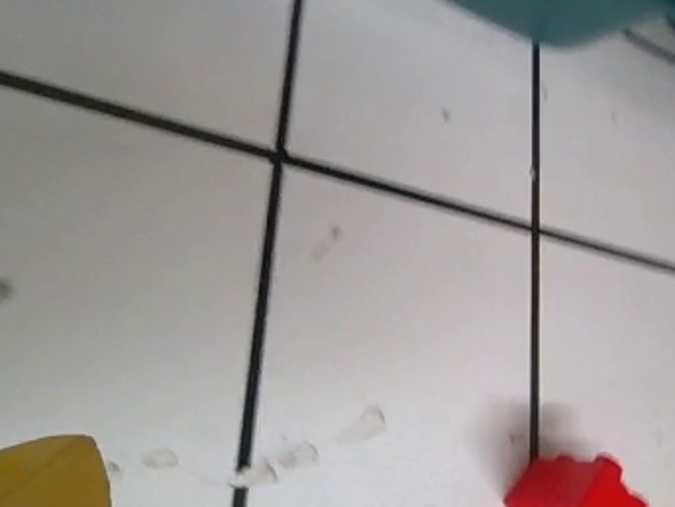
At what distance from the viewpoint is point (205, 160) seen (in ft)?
0.69

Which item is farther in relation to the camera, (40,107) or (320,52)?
(320,52)

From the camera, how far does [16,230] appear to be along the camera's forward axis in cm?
18.4

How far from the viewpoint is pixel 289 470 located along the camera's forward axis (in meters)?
0.21

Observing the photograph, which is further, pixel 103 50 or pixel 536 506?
pixel 536 506

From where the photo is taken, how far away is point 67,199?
0.626 ft

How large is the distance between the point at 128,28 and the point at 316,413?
11.3cm

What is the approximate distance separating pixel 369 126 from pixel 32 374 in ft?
0.38

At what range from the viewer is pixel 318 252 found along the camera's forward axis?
8.76 inches

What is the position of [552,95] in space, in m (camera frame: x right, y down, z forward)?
(0.082, -0.060, 0.286)

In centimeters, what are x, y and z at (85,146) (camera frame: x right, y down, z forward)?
(-6.0, -2.6, 19.5)

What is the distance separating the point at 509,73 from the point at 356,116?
7.3 cm

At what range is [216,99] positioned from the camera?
21.5 cm

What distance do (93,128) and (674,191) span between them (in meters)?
0.23

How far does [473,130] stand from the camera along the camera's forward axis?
0.857ft

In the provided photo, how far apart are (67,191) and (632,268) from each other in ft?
0.67

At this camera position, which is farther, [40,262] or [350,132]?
[350,132]

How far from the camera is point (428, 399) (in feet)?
0.76

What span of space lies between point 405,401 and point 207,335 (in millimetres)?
63

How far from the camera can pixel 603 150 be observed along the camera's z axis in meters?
0.29

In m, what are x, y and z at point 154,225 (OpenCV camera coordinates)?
(-0.045, -0.007, 0.200)

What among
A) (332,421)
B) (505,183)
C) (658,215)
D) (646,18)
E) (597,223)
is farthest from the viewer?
(658,215)

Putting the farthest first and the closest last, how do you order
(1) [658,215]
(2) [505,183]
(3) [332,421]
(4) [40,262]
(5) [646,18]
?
(1) [658,215]
(2) [505,183]
(5) [646,18]
(3) [332,421]
(4) [40,262]
